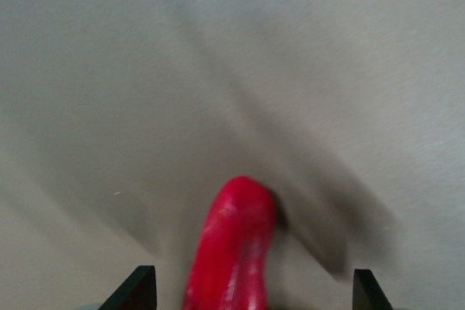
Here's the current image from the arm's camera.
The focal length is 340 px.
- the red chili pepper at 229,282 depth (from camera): 0.13 meters
